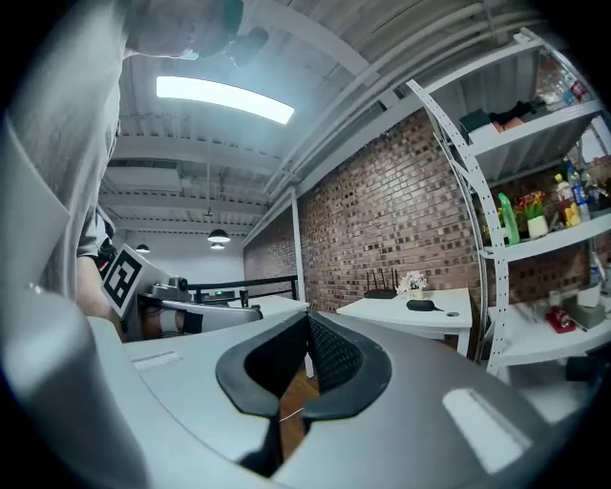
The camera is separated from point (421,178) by 98 centimetres.
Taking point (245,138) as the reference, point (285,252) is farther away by 124 centimetres.
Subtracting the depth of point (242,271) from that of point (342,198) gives -314 centimetres.
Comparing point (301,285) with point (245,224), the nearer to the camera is point (301,285).
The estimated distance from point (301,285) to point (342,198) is 141 centimetres.
